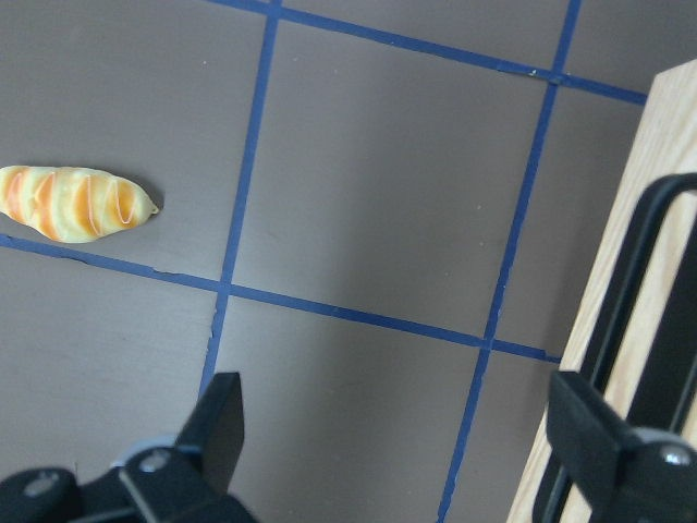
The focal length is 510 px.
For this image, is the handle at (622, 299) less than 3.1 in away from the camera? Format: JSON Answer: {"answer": false}
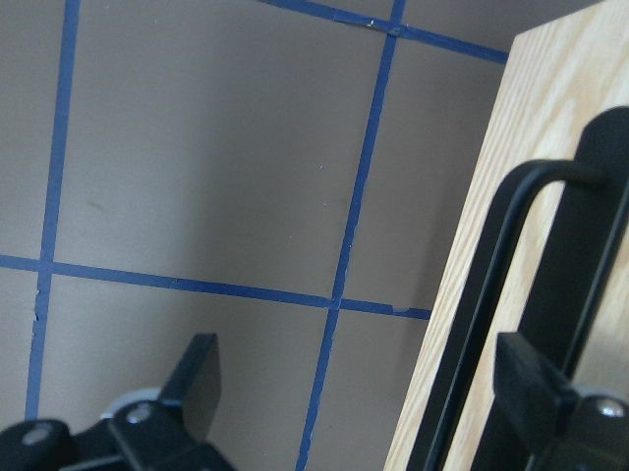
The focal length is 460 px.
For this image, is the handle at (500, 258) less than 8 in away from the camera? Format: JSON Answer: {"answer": true}
